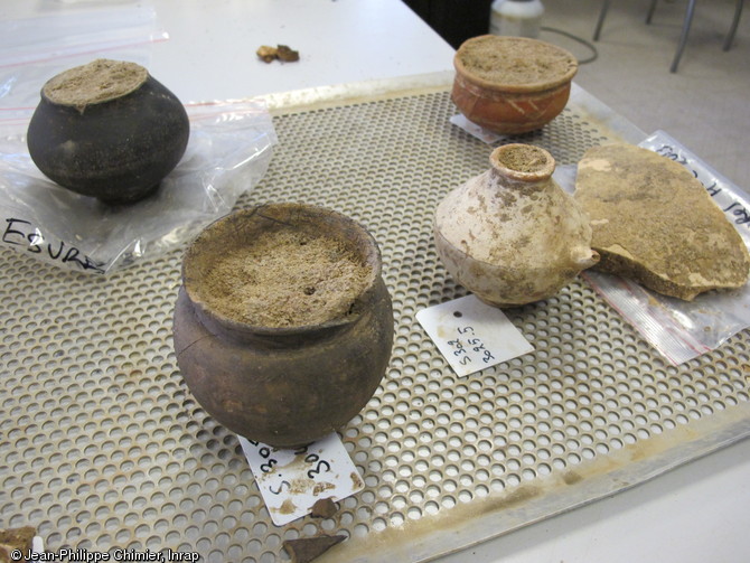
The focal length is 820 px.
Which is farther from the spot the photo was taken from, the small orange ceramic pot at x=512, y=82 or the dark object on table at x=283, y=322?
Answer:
small orange ceramic pot
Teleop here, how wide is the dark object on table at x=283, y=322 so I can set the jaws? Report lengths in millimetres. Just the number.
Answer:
124
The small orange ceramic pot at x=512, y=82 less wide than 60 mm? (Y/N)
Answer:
N
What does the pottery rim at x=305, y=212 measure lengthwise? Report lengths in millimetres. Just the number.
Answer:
107
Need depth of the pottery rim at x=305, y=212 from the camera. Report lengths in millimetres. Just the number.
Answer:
465
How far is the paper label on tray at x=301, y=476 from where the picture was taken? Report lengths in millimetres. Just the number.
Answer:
466
